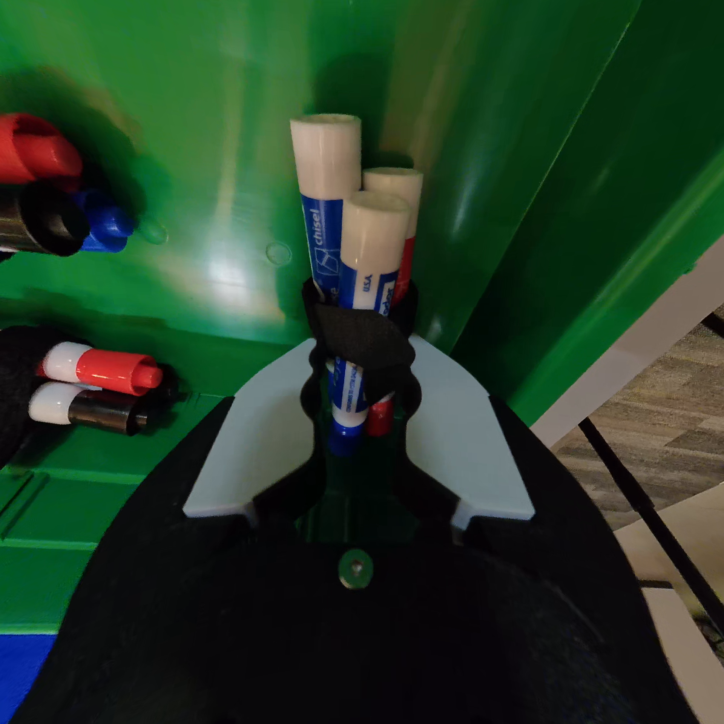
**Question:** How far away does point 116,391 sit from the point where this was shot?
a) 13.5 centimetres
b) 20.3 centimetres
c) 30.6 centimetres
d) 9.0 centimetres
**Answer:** a

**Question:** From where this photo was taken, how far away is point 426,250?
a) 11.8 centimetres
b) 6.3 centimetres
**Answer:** a

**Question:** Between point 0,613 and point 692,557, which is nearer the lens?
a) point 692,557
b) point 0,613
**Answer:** b

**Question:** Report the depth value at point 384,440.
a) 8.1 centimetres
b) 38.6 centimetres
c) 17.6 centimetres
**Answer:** c

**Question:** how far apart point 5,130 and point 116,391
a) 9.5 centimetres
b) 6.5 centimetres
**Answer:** a

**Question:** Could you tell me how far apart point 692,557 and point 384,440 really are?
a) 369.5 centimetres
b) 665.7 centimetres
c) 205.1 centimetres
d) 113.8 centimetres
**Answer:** a

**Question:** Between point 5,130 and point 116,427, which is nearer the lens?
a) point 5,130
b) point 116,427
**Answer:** a

